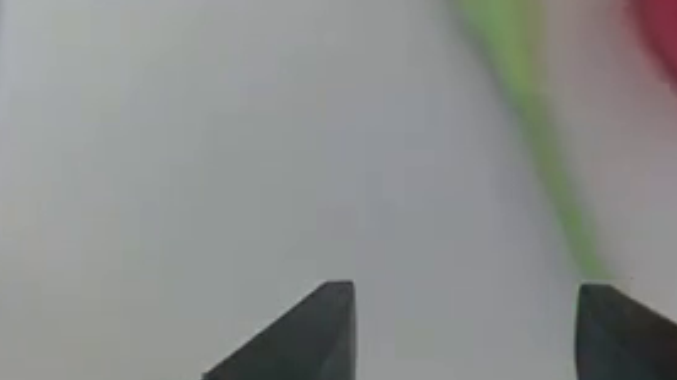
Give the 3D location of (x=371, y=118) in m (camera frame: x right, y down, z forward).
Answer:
(0.008, -0.017, 0.184)

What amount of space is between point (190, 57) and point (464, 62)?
6.9cm

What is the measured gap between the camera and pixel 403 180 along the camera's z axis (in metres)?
0.184

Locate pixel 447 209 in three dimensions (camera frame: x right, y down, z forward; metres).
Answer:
(0.025, 0.004, 0.182)

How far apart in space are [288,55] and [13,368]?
125 mm

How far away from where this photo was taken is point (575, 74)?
0.546 ft

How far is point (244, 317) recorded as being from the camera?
20.6 centimetres

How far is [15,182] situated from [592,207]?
0.153 meters

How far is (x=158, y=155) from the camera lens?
20.6 cm

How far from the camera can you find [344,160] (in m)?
0.188

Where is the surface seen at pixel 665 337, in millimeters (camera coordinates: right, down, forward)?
(36, 16, 85)

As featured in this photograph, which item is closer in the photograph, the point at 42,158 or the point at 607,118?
the point at 607,118

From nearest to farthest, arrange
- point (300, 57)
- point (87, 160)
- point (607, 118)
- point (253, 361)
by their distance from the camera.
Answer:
point (253, 361)
point (607, 118)
point (300, 57)
point (87, 160)

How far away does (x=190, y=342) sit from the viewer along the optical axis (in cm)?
21.3

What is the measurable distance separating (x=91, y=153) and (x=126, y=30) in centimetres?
3.4

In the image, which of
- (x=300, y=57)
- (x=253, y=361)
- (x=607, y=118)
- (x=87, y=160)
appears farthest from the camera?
(x=87, y=160)

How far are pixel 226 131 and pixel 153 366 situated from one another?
0.069 m

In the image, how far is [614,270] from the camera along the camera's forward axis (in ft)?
0.558

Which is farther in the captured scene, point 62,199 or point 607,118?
point 62,199

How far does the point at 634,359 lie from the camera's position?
8.2 centimetres

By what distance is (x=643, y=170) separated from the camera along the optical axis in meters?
0.165

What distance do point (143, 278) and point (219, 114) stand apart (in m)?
0.050

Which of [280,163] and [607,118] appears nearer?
[607,118]
